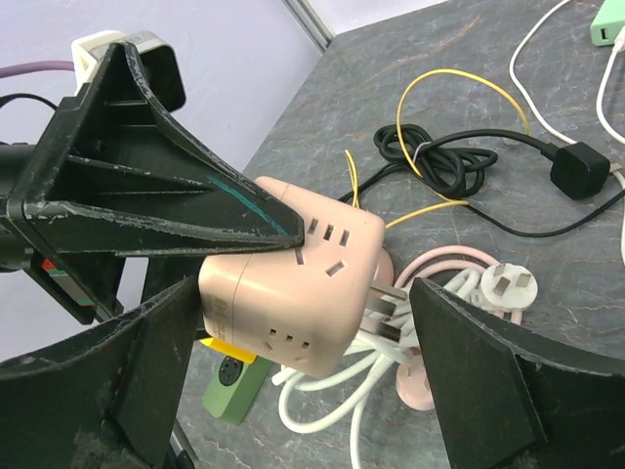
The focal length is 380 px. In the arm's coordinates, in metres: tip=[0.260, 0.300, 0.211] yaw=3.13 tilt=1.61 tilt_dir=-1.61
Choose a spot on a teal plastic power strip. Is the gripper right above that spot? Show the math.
Teal plastic power strip: pixel (608, 21)
Spot straight below the gripper: (305, 288)
Error right in the image ≈ 0.218 m
Error up in the image ≈ 0.281 m
Image right, in the arm's axes = (cos(yaw), sin(yaw)) = (cos(3.13), sin(3.13)) = (-1.000, 0.012)
Image up, in the arm's axes = (-sin(yaw), cos(yaw)) = (-0.012, -1.000)
Move = error right * image right + error up * image up = 0.218 * (-1.000, 0.012) + 0.281 * (-0.012, -1.000) = (-0.221, -0.278) m
Goal = tip + move = (0.260, 0.300) + (-0.221, -0.278) = (0.039, 0.022) m
Distance to move = sqrt((-0.221)^2 + (-0.278)^2) = 0.355 m
Lined up (within 0.02 m)? 0.355 >= 0.02, so no
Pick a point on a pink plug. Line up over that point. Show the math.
Pink plug: pixel (413, 385)
Spot straight below the gripper: (305, 288)
Error right in the image ≈ -0.033 m (as if seen from straight overhead; perspective puts the point's pixel right of the landing spot)
Error up in the image ≈ 0.024 m (as if seen from straight overhead; perspective puts the point's pixel below the landing spot)
Image right, in the arm's axes = (cos(yaw), sin(yaw)) = (cos(3.13), sin(3.13)) = (-1.000, 0.012)
Image up, in the arm's axes = (-sin(yaw), cos(yaw)) = (-0.012, -1.000)
Move = error right * image right + error up * image up = -0.033 * (-1.000, 0.012) + 0.024 * (-0.012, -1.000) = (0.033, -0.024) m
Goal = tip + move = (0.260, 0.300) + (0.033, -0.024) = (0.293, 0.276) m
Distance to move = sqrt(0.033^2 + (-0.024)^2) = 0.041 m
Already lined up (within 0.02 m)? 0.041 >= 0.02, so no
